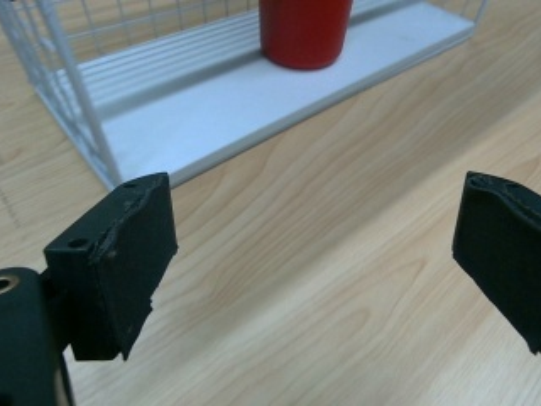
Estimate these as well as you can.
[request] Work out how far the spot at pixel column 286, row 332 is from the camera's viewpoint.
[reply] About 18.6 centimeters.
[request] Has the spot at pixel column 102, row 166 got more than 44 centimeters of space between it and the camera?
[reply] No.
[request] What's the depth of the cup in this frame?
[reply] 28.9 centimeters from the camera.
